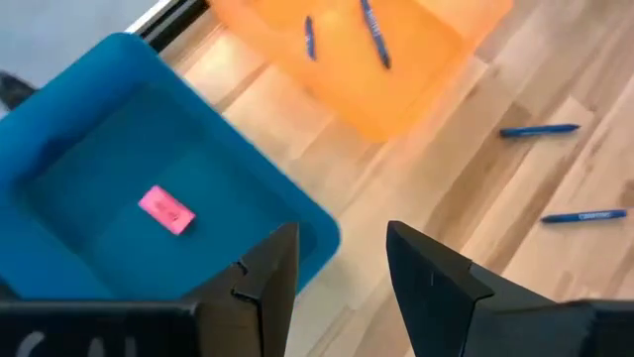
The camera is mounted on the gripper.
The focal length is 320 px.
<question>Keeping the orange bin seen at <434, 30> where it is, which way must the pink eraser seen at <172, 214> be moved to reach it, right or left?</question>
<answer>Right</answer>
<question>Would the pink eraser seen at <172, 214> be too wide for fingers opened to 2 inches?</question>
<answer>No</answer>
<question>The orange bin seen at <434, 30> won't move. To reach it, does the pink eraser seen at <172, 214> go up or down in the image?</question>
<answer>Up</answer>
